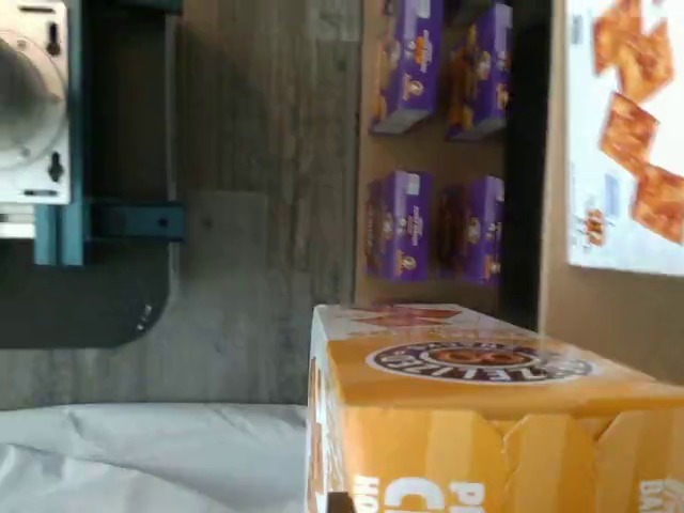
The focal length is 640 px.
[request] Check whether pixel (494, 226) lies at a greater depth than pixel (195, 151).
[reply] No.
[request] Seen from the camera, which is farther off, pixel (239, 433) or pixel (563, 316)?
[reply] Pixel (239, 433).
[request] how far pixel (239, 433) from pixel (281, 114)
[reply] 0.508 m.
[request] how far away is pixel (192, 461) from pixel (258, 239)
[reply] 0.358 m.
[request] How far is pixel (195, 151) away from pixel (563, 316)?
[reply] 0.790 m.
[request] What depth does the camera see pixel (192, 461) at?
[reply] 0.997 m.
